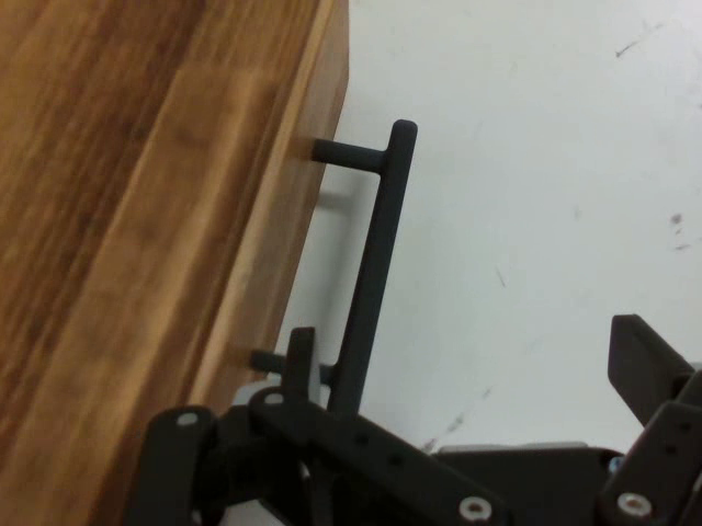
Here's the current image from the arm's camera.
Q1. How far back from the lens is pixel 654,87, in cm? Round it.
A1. Around 42 centimeters.

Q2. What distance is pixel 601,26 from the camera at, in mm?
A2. Approximately 440 millimeters.

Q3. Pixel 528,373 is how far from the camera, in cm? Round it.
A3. Roughly 34 centimeters.

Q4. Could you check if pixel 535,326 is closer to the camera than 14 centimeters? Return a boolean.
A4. False

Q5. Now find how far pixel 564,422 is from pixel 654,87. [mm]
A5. Just about 229 millimeters.

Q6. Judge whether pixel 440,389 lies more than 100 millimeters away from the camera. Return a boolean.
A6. True

